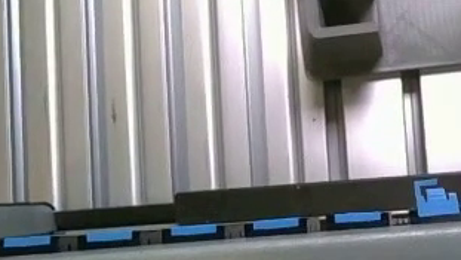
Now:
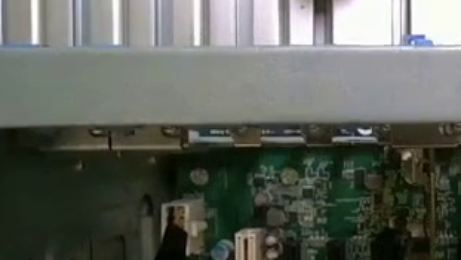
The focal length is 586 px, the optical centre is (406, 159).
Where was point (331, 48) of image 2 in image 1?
[338, 239]
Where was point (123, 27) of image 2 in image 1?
[139, 153]
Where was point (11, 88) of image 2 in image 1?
out of view
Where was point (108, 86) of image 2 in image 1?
out of view
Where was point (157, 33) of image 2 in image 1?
[173, 156]
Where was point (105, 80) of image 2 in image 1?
out of view
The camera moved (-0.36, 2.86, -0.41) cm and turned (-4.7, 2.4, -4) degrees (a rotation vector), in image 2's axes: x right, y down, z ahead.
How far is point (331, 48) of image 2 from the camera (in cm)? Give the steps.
Match in image 1: (338, 239)
Lens distortion: small
Corrected for the turn = (338, 239) rotated by (4.7, -2.4, 4) degrees = (310, 185)
Shift in y = 185 - 48 = 137 px
Pixels from centre = 185 - 159 = 26 px
Depth = (focal length * move down - pixels from centre * move ahead) / shift = (586 * 2.86 - 26 * (-0.41)) / 137 = (1675.96 - (-10.66)) / 137 = 1686.62 / 137 = 12.3 cm
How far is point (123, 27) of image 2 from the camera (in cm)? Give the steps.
Match in image 1: (139, 153)
Lens distortion: small
Corrected for the turn = (139, 153) rotated by (4.7, -2.4, 4) degrees = (110, 84)
Shift in y = 84 - 27 = 57 px
Pixels from centre = 84 - 159 = -75 px
Depth = (focal length * move down - pixels from centre * move ahead) / shift = (586 * 2.86 - (-75) * (-0.41)) / 57 = (1675.96 - 30.75) / 57 = 1645.21 / 57 = 28.9 cm
